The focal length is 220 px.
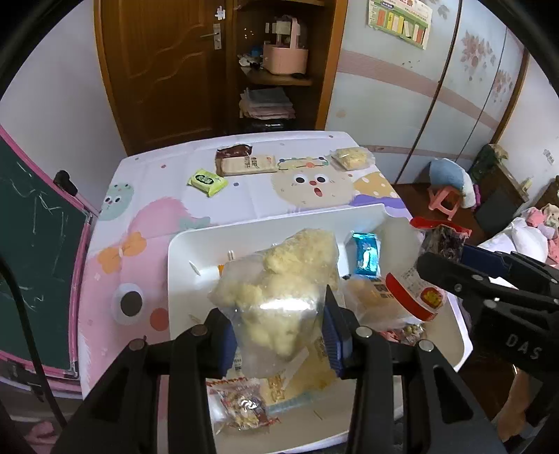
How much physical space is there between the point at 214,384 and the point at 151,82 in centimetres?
160.7

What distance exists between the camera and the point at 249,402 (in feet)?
0.566

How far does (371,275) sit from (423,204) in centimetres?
156.8

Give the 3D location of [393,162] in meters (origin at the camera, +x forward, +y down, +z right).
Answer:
(1.281, -0.522, 0.809)

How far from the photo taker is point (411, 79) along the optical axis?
745 millimetres

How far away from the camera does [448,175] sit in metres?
1.152

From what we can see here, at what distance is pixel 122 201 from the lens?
0.372 meters

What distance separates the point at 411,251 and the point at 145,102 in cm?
166.7

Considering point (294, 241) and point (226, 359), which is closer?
point (226, 359)

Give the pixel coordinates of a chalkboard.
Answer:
(31, 265)

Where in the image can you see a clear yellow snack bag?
(349, 158)

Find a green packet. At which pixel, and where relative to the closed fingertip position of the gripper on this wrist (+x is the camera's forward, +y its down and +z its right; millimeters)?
(206, 182), offset (255, -139, -136)

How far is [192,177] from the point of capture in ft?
1.285

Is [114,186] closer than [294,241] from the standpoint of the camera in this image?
No

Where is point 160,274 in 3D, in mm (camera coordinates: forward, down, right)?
(293, 57, -181)

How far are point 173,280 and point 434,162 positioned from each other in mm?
1787

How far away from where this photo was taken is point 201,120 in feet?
4.414

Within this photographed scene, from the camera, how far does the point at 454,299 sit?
28.9 cm

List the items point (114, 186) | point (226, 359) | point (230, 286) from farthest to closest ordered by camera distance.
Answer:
1. point (114, 186)
2. point (230, 286)
3. point (226, 359)

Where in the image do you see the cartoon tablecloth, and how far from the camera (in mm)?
(139,223), 343 mm

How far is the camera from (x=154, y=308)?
26.2 cm

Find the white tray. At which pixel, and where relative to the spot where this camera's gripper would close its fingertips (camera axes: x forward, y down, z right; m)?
(182, 244), offset (0.107, -0.026, -0.113)
